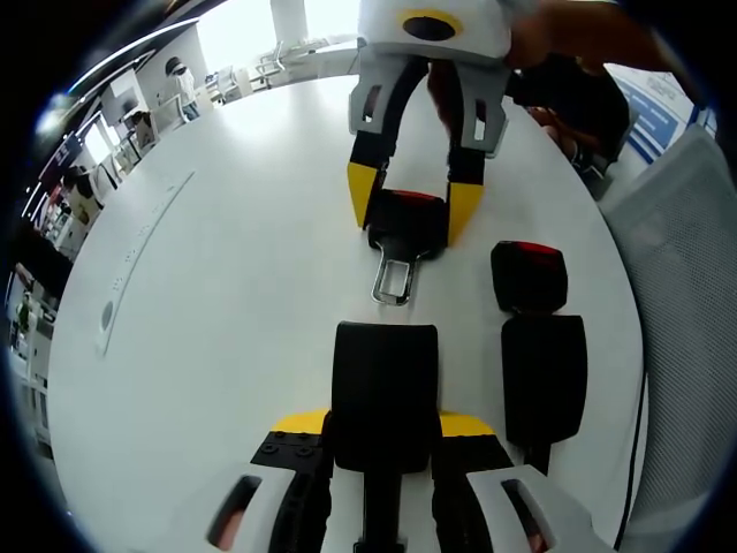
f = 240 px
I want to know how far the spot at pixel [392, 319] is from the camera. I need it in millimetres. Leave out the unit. 150
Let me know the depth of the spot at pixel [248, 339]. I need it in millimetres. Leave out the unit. 145
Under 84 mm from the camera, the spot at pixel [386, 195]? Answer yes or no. No
